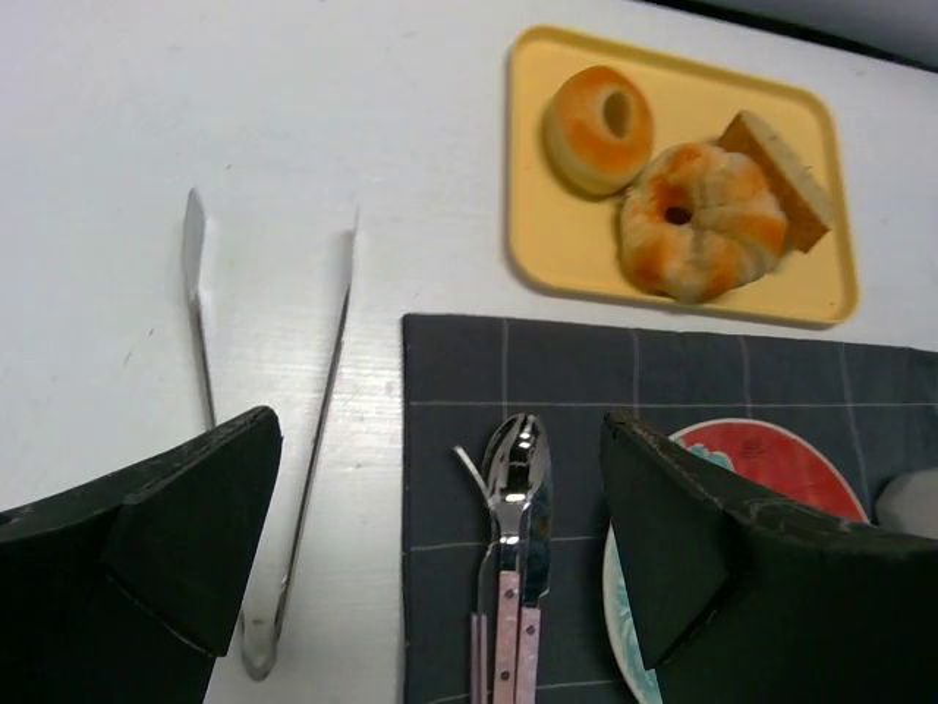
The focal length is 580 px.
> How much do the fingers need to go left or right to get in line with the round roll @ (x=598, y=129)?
right by 10.3 centimetres
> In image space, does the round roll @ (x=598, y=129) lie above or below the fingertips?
above
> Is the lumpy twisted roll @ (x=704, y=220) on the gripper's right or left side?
right
